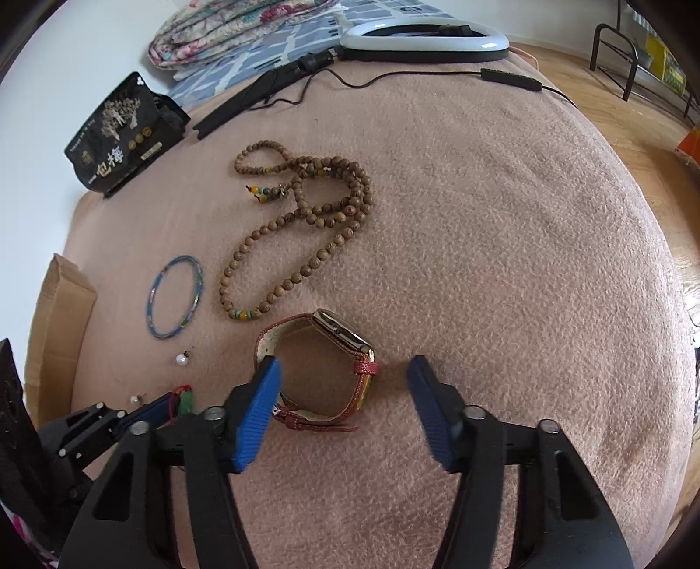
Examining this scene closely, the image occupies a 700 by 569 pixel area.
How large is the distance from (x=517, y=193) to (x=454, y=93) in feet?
0.439

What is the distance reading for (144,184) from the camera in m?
0.295

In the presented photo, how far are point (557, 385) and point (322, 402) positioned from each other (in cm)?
12.0

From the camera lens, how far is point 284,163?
19.3 centimetres

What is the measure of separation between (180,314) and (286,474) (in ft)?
0.441

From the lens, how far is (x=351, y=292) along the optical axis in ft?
0.468

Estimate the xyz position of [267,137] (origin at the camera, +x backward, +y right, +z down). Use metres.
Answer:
(-0.228, -0.077, -0.152)

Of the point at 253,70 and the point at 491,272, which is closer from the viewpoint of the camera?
the point at 491,272

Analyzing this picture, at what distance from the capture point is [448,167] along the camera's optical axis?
15.6 cm

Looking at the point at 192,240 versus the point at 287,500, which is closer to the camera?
the point at 287,500

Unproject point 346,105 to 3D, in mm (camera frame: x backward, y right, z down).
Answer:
(-214, 2, -179)

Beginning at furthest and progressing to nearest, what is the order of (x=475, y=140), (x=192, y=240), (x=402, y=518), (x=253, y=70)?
(x=253, y=70) > (x=192, y=240) > (x=475, y=140) > (x=402, y=518)

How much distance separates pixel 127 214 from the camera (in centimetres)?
27.8

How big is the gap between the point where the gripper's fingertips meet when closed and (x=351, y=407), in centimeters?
2.6

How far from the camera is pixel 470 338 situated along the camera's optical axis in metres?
0.118

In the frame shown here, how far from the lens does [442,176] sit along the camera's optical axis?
15.4 centimetres

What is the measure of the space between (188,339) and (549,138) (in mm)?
315

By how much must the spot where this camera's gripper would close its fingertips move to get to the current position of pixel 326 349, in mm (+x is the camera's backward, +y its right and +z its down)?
(-5, -11, -7)

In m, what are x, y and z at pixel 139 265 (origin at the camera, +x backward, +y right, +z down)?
(-0.218, -0.211, -0.027)

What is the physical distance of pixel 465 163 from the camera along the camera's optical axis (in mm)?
153

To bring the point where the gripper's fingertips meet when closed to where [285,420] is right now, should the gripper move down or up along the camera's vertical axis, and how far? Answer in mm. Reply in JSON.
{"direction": "down", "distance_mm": 22}

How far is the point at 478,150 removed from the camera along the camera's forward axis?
6.10 inches

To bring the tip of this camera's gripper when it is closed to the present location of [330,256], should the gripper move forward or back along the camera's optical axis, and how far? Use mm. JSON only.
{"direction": "forward", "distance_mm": 25}

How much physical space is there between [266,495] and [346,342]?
103 millimetres

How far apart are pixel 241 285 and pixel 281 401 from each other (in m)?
0.079

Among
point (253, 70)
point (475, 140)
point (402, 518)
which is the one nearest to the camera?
point (402, 518)

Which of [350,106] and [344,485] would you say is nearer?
[344,485]
